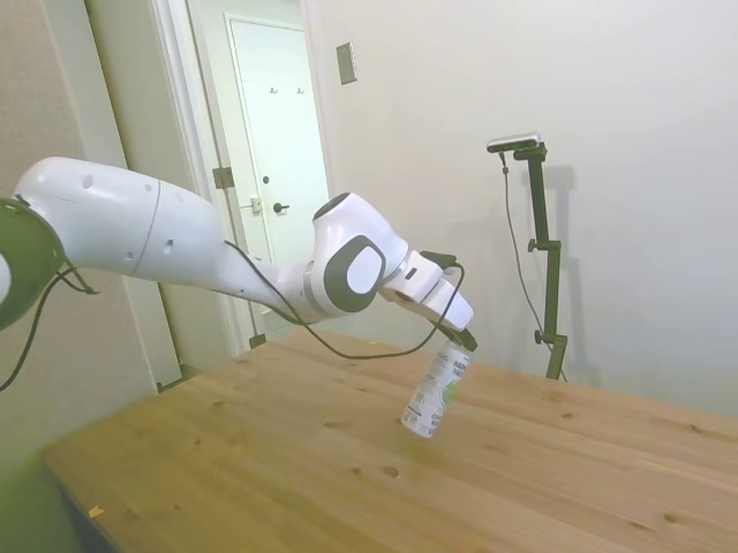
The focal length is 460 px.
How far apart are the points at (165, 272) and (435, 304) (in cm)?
35.3
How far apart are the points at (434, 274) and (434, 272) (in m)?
0.003
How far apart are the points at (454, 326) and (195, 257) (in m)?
0.366
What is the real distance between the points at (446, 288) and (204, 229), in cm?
33.8
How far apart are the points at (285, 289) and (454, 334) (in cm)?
28.4
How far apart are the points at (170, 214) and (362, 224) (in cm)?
26.6
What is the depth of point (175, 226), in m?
0.454
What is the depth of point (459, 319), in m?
0.654
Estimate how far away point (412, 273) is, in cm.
66.0
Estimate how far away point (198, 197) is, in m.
0.489
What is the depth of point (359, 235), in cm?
62.2
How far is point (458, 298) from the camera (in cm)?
65.2
